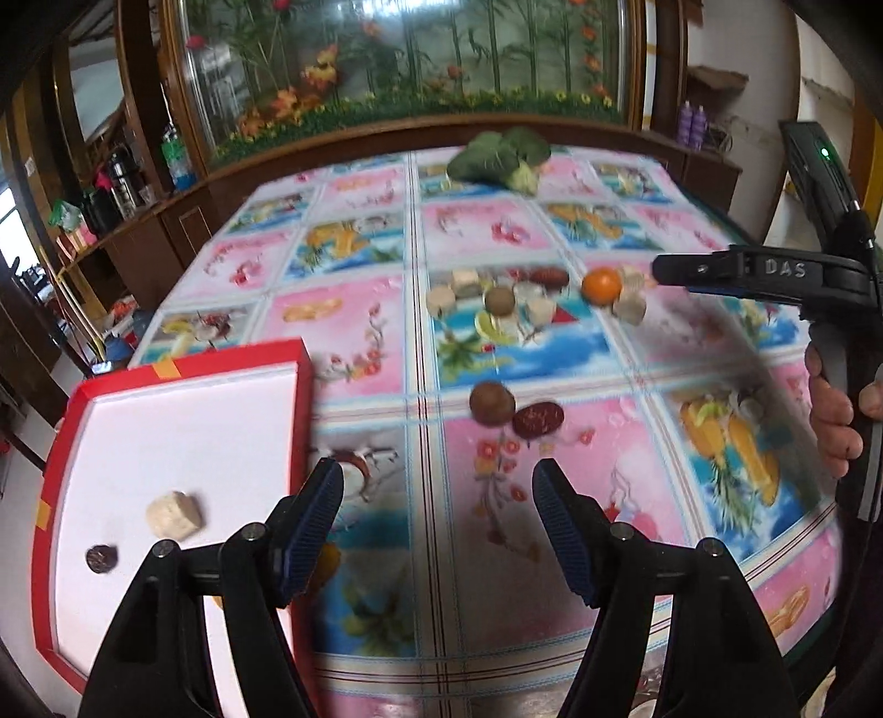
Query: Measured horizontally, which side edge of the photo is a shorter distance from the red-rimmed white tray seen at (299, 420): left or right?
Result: Left
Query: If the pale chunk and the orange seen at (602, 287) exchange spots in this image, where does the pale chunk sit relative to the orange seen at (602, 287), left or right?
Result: Right
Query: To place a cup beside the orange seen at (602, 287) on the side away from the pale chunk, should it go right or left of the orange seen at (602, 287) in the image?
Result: Right
